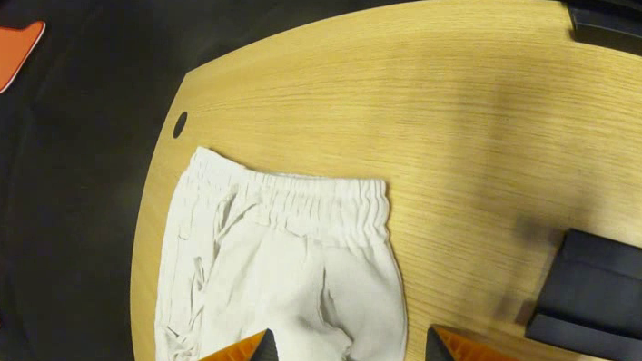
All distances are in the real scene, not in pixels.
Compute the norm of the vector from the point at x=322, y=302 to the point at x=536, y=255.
~0.131 m.
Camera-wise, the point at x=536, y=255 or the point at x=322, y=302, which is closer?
The point at x=536, y=255.
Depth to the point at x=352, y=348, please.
~0.149 m.
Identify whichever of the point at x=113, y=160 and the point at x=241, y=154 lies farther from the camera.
The point at x=113, y=160.
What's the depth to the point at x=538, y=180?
~0.115 m.
